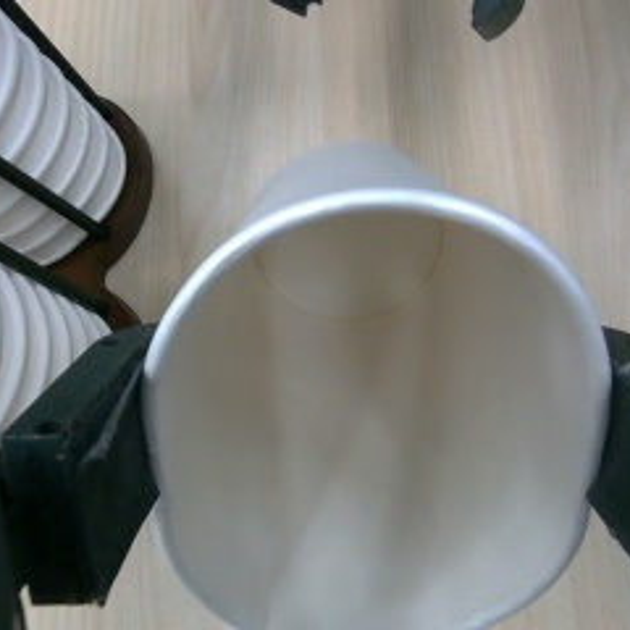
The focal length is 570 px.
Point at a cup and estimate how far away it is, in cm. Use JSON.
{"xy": [376, 387], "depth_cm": 16.1}
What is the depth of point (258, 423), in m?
0.131
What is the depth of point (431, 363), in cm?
15.2
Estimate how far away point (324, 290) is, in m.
0.185
